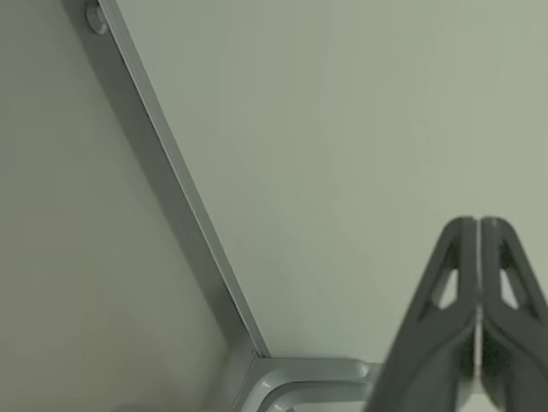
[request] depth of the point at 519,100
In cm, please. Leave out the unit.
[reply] 56.0
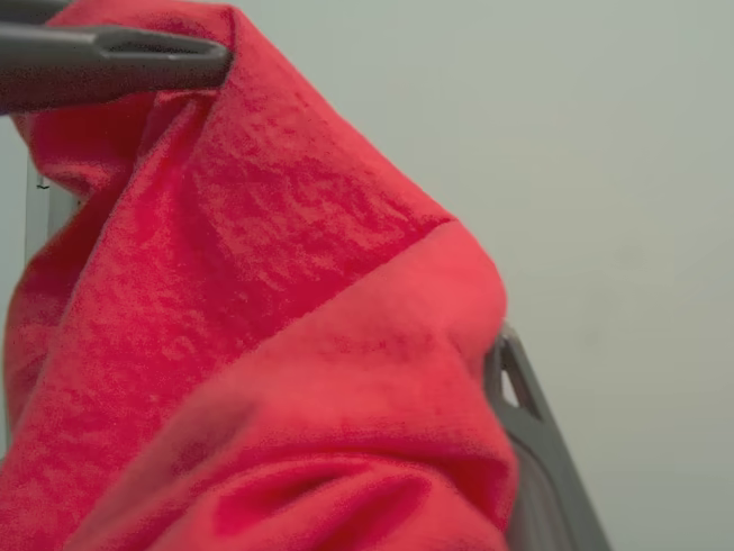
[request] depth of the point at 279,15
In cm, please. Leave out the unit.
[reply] 62.9
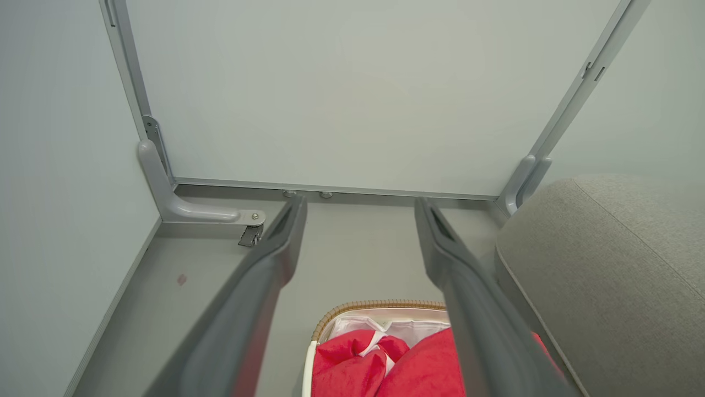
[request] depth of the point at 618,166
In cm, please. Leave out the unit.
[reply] 86.1
